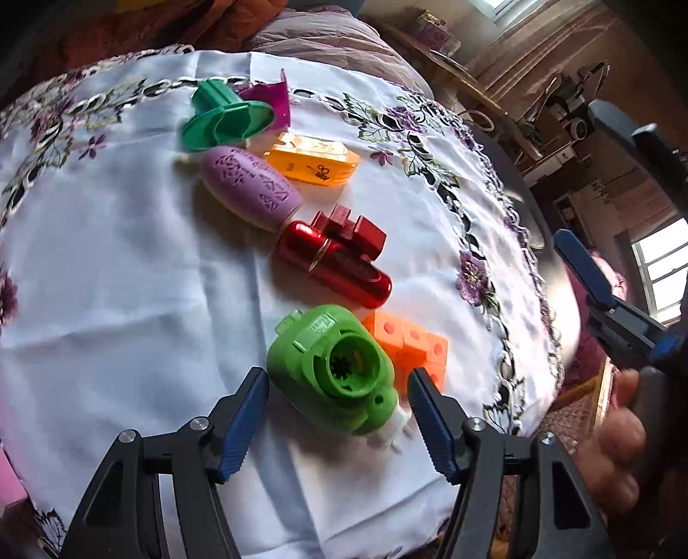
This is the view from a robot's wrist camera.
Between the lilac egg at [253, 185] and the orange clip at [314, 165], how far is it?
A: 3 cm B: 6 cm
B
If I drew a straight line from the light green toy at [339, 370] to the dark green spool at [223, 118], how long would it be?
A: 2 cm B: 4 cm C: 9 cm D: 18 cm
D
If I'm looking through this camera, how far away is the spot at pixel [368, 348]?
A: 11 cm B: 7 cm
A
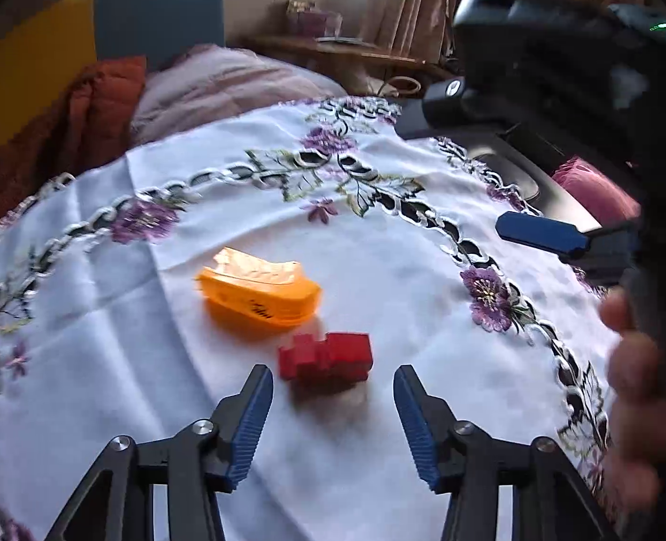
Between the spot at pixel [176, 447] and the counter at [102, 342], how far is it?
A: 12 cm B: 6 cm
A
If I drew a straight line from the spot at pixel [355, 94] to the spot at pixel [481, 364], how long would it be?
A: 59 cm B: 152 cm C: 95 cm D: 37 cm
C
If I'm looking through this camera, how far away is the counter at [102, 342]?
A: 3 cm B: 13 cm C: 6 cm
B
